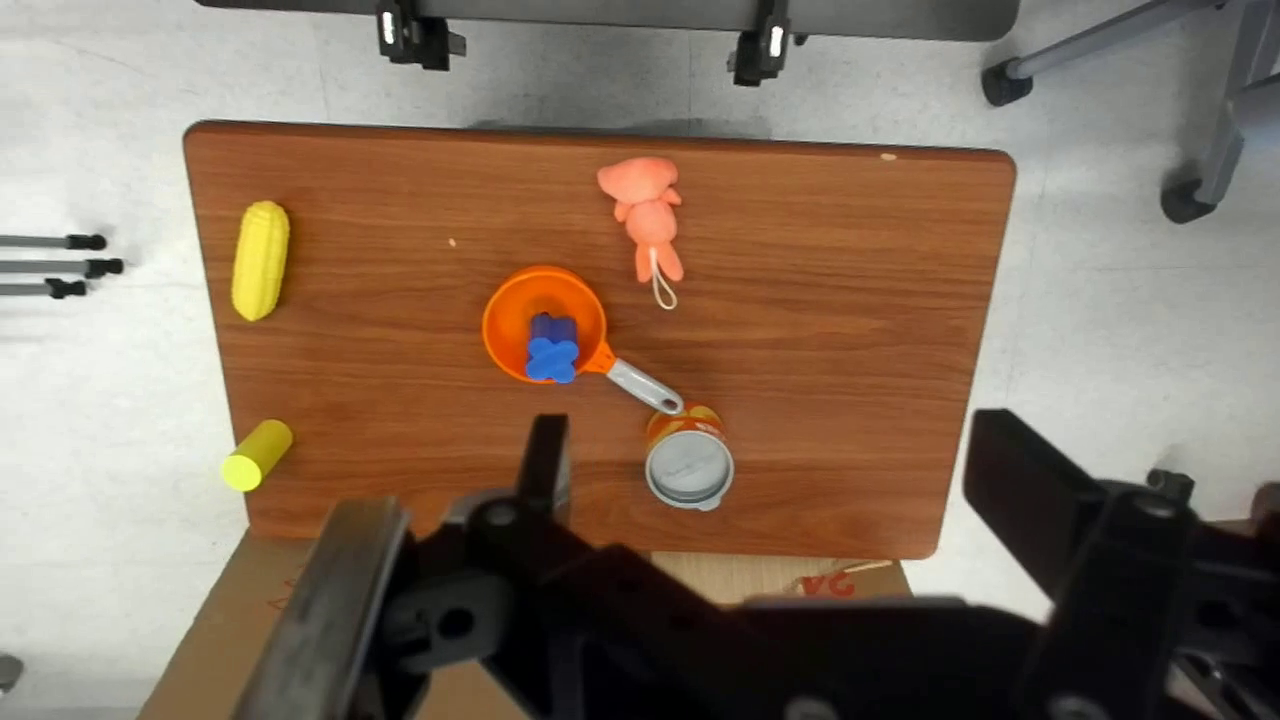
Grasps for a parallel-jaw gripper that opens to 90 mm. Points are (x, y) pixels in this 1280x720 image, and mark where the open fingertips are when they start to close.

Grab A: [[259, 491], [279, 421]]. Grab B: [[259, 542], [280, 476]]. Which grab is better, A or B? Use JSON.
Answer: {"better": "A", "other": "finger_hits_object"}

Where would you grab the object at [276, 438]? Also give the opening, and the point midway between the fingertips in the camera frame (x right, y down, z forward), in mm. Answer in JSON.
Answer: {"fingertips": [[235, 432], [287, 474]], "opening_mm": 50, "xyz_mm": [-294, 71, 570]}

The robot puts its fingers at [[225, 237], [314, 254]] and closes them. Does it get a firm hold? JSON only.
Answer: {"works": true}

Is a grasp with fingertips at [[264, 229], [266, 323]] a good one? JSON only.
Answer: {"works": false, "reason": "finger_hits_object"}

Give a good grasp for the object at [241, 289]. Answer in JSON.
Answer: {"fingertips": [[232, 246], [303, 270]]}

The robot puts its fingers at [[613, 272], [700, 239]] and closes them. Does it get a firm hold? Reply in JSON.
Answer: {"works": true}

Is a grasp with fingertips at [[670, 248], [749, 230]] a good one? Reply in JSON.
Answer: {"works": false, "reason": "finger_hits_object"}

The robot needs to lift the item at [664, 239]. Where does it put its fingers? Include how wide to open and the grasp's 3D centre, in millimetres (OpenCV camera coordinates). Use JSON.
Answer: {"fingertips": [[610, 233], [695, 194]], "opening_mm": 66, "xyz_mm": [8, -104, 519]}

